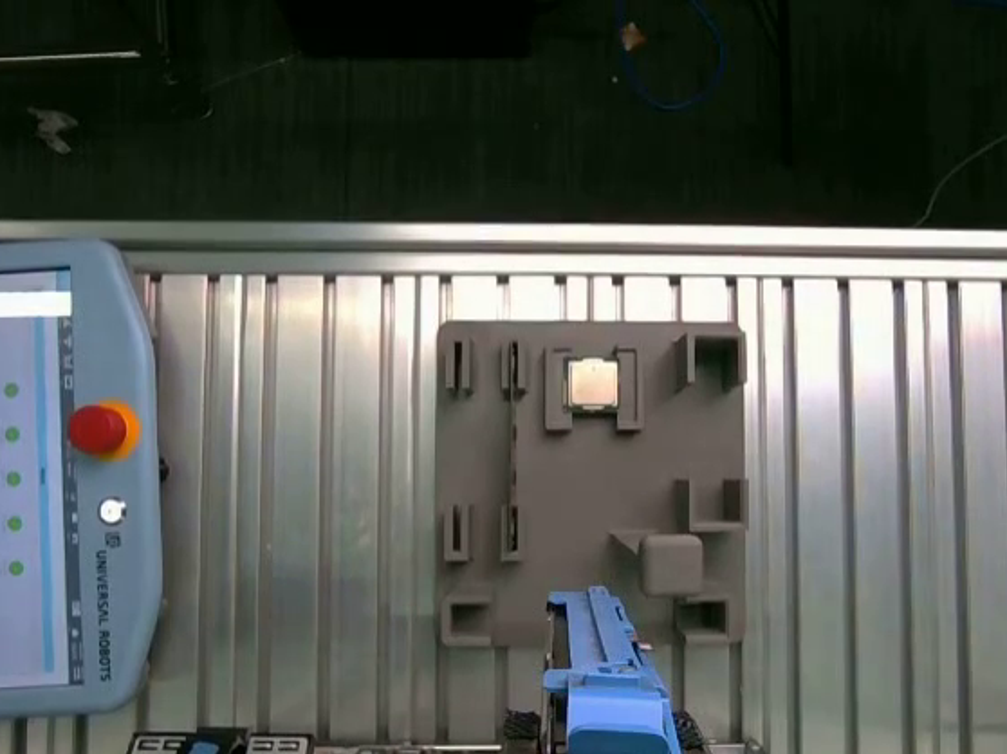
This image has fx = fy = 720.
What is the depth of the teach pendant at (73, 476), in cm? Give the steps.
Real size ≈ 29.2 cm
Edge pixels: (73, 240), (73, 713)
Apparent size = 713 - 240 = 473 px
Depth = focal length × real size / apparent size = 720 × 29.2 / 473 = 44.4 cm
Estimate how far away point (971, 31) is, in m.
1.385
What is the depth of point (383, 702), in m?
0.473
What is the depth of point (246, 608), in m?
0.474
